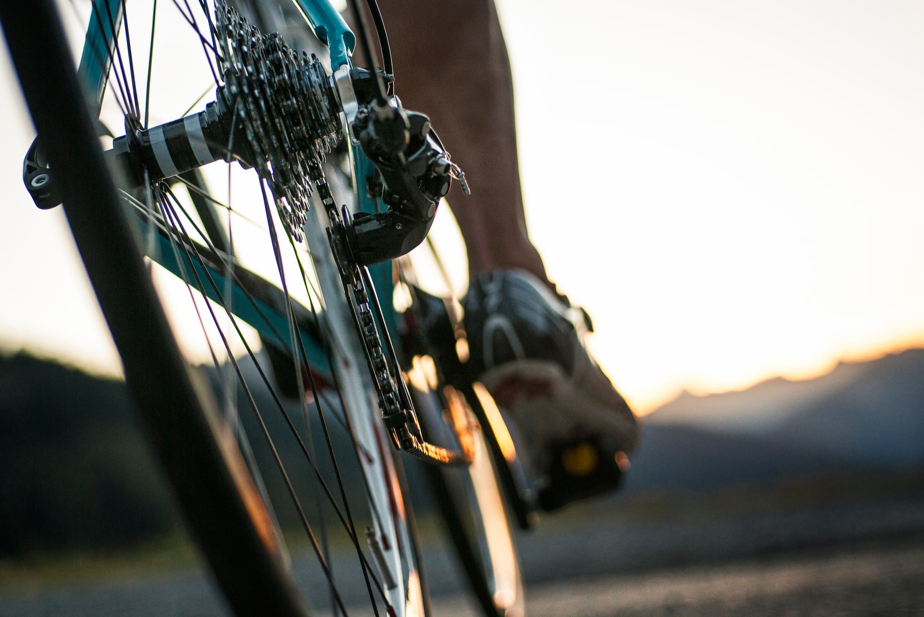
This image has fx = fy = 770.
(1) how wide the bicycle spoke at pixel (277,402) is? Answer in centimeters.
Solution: Around 0.2 cm
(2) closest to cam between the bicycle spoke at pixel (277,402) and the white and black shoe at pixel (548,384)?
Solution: The bicycle spoke
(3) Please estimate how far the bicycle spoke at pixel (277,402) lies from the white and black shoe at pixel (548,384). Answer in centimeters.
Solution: Around 23.1 cm
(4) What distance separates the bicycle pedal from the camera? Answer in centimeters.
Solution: Around 66.3 cm
